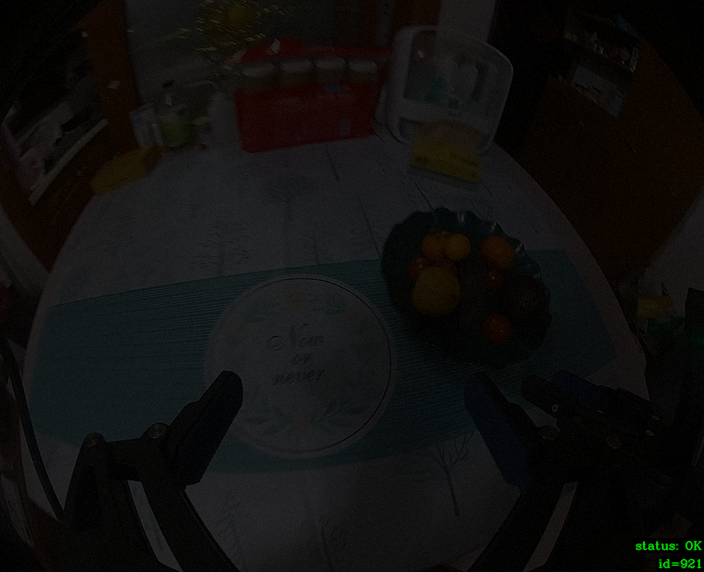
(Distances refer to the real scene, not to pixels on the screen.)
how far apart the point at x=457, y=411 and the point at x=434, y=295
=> 12.2 centimetres
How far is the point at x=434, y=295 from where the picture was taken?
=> 26.1 centimetres
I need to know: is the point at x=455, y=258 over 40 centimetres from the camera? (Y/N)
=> N
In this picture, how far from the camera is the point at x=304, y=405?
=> 24.1 centimetres
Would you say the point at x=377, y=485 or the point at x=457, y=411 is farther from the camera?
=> the point at x=457, y=411
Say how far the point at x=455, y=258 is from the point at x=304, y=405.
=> 22.8 centimetres
